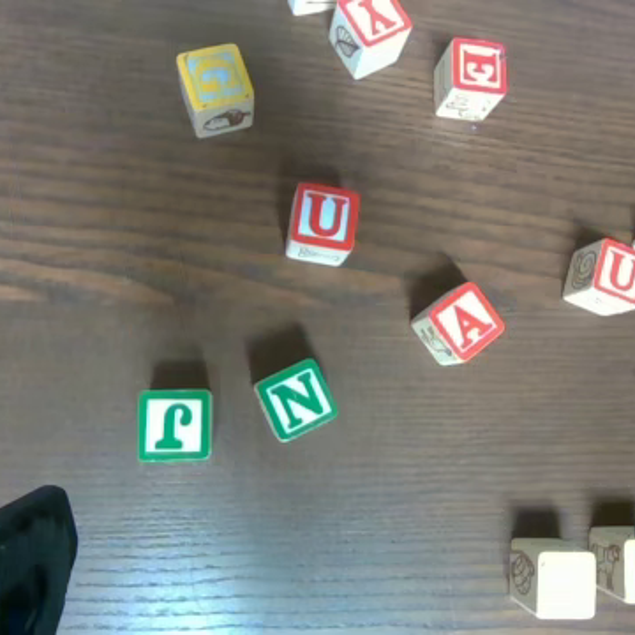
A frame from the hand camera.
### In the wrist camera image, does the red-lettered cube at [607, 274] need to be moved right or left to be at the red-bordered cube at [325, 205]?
left

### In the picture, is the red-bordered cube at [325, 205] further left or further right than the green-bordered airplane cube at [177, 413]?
right

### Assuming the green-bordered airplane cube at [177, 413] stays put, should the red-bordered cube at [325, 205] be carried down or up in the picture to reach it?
down

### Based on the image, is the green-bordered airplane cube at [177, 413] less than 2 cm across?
No

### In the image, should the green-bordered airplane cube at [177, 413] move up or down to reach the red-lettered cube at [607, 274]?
up

